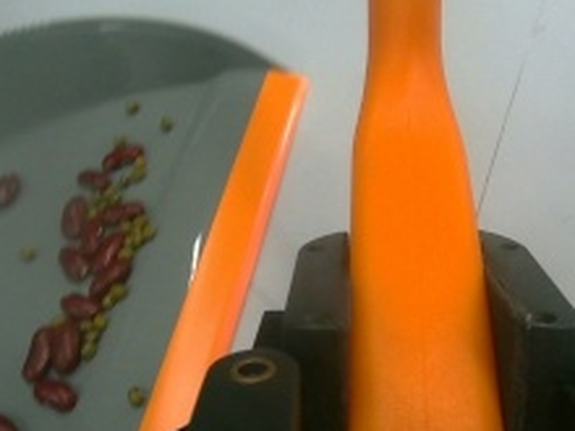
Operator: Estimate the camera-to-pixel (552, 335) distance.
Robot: 6.9cm.
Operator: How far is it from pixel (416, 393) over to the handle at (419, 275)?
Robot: 1.9cm.
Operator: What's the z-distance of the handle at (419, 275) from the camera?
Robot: 8.8cm.
